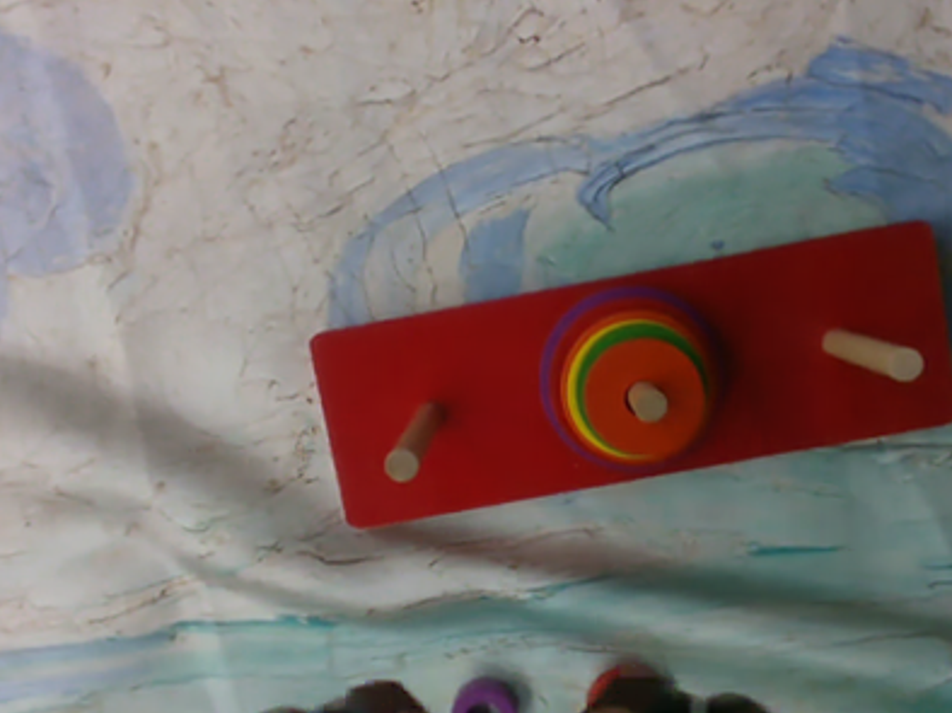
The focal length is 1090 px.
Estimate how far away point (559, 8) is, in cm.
31.1
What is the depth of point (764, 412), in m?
0.315
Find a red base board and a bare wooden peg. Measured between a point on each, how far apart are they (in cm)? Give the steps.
Red base board: at (854, 281), depth: about 31.0 cm
Bare wooden peg: at (887, 358), depth: about 25.8 cm
Gap across the image: about 2.5 cm
Depth gap = 31.0 - 25.8 = 5.2 cm
Distance = sqrt(gap across the image^2 + depth gap^2) = sqrt(2.5^2 + 5.2^2) = 5.8 cm
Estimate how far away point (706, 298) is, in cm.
31.1
